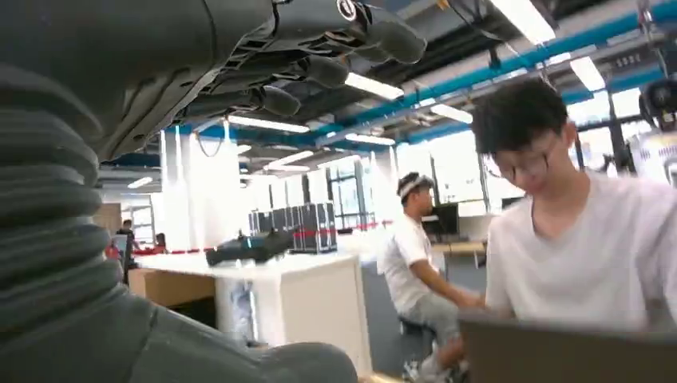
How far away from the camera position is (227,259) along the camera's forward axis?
32.88 inches

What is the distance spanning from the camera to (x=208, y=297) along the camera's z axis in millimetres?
1121
